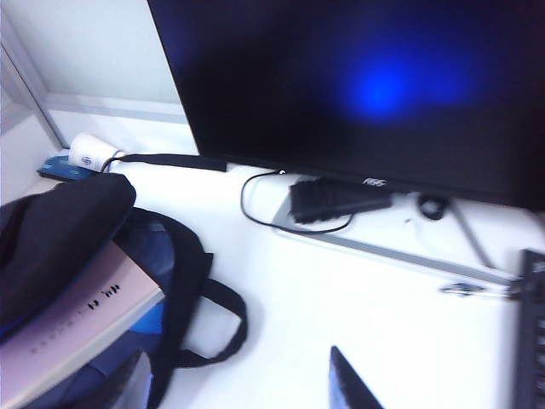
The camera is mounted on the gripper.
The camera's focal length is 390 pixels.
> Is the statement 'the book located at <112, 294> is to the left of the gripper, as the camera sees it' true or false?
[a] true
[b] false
a
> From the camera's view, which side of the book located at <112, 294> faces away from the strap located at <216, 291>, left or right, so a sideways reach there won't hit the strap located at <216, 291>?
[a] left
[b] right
a
